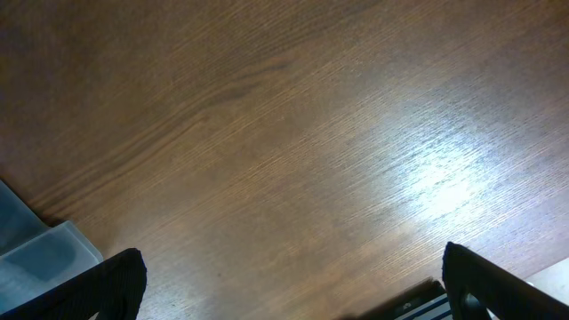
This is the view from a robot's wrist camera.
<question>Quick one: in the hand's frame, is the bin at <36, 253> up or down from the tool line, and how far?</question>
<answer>down by 13.2 centimeters</answer>
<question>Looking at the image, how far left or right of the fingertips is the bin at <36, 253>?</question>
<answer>left by 24.5 centimeters</answer>
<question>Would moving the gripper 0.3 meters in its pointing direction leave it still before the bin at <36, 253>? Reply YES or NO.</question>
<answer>NO</answer>
